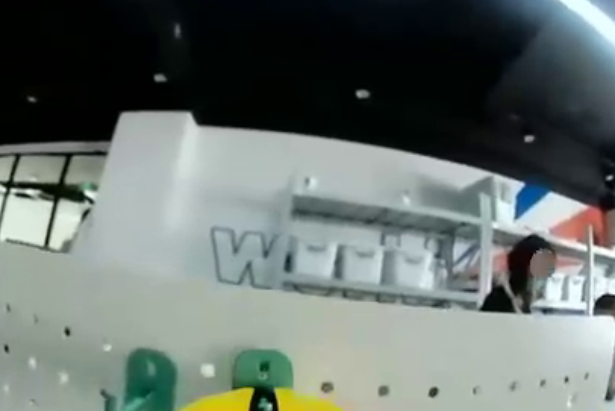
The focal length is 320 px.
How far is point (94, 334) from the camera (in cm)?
13.6
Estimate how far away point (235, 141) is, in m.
2.77
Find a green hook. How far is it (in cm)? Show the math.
Location: (262, 369)
Edge pixels: (232, 369), (293, 369)
Apparent size = 293 - 232 = 61 px
Real size ≈ 2.5 cm
Distance = focal length × real size / apparent size = 320 × 2.5 / 61 = 13.1 cm
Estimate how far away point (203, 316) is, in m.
0.13
